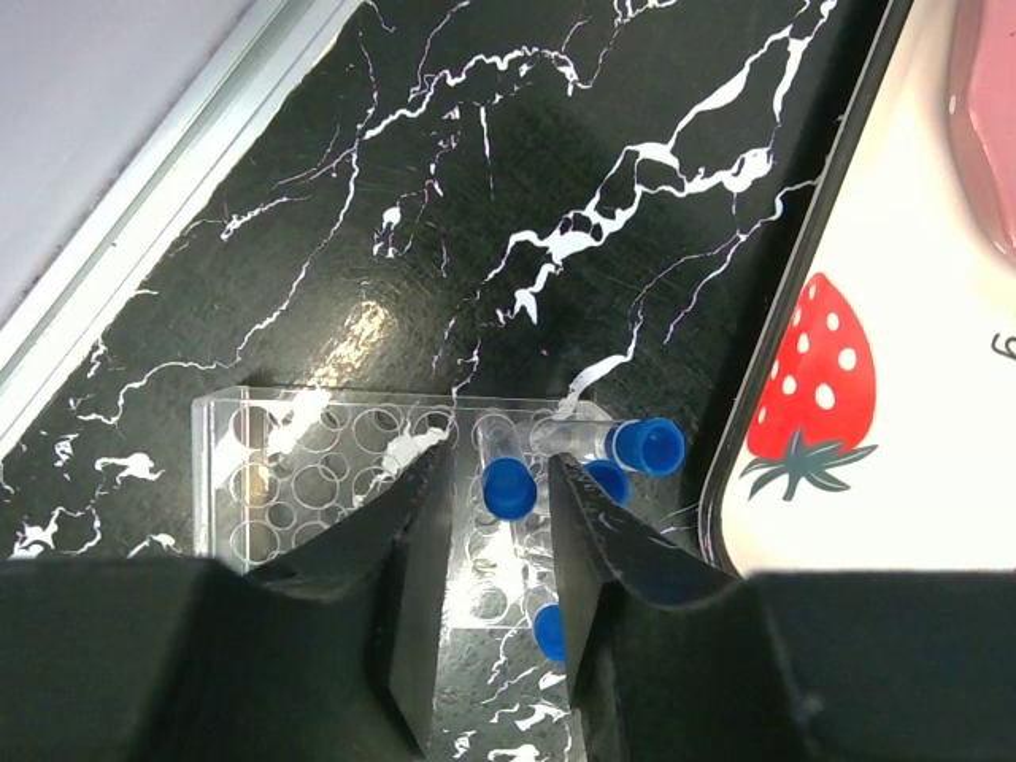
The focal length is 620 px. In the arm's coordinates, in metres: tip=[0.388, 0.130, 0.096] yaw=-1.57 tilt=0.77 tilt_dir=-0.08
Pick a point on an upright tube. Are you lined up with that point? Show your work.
Upright tube: pixel (508, 486)
Spot straight below the gripper: (502, 467)
Offset right in the image ~ 0.001 m
Offset up in the image ~ -0.003 m
Image right, in the arm's axes = (cos(yaw), sin(yaw)) = (cos(-1.57), sin(-1.57)) = (0.001, -1.000)
Image up, in the arm's axes = (-sin(yaw), cos(yaw)) = (1.000, 0.001)
Move = offset right * image right + offset up * image up = 0.001 * (0.001, -1.000) + (-0.003) * (1.000, 0.001) = (-0.003, -0.001) m
Goal = tip + move = (0.388, 0.130) + (-0.003, -0.001) = (0.385, 0.129) m
Length of the move = sqrt((-0.003)**2 + (-0.001)**2) = 0.003 m
Lined up (within 0.02 m)? 0.003 < 0.02, so yes
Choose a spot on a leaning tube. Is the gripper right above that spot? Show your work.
Leaning tube: pixel (613, 438)
Spot straight below the gripper: (502, 467)
Offset right in the image ~ 0.027 m
Offset up in the image ~ 0.007 m
Image right, in the arm's axes = (cos(yaw), sin(yaw)) = (cos(-1.57), sin(-1.57)) = (0.001, -1.000)
Image up, in the arm's axes = (-sin(yaw), cos(yaw)) = (1.000, 0.001)
Move = offset right * image right + offset up * image up = 0.027 * (0.001, -1.000) + 0.007 * (1.000, 0.001) = (0.007, -0.027) m
Goal = tip + move = (0.388, 0.130) + (0.007, -0.027) = (0.395, 0.103) m
Length of the move = sqrt(0.007**2 + (-0.027)**2) = 0.028 m
Lined up (within 0.02 m)? 0.028 >= 0.02, so no
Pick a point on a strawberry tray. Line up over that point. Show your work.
Strawberry tray: pixel (889, 399)
Spot straight below the gripper: (502, 467)
Offset right in the image ~ 0.155 m
Offset up in the image ~ 0.007 m
Image right, in the arm's axes = (cos(yaw), sin(yaw)) = (cos(-1.57), sin(-1.57)) = (0.001, -1.000)
Image up, in the arm's axes = (-sin(yaw), cos(yaw)) = (1.000, 0.001)
Move = offset right * image right + offset up * image up = 0.155 * (0.001, -1.000) + 0.007 * (1.000, 0.001) = (0.007, -0.155) m
Goal = tip + move = (0.388, 0.130) + (0.007, -0.155) = (0.395, -0.025) m
Length of the move = sqrt(0.007**2 + (-0.155)**2) = 0.155 m
Lined up before moving (within 0.02 m)? 0.155 >= 0.02, so no
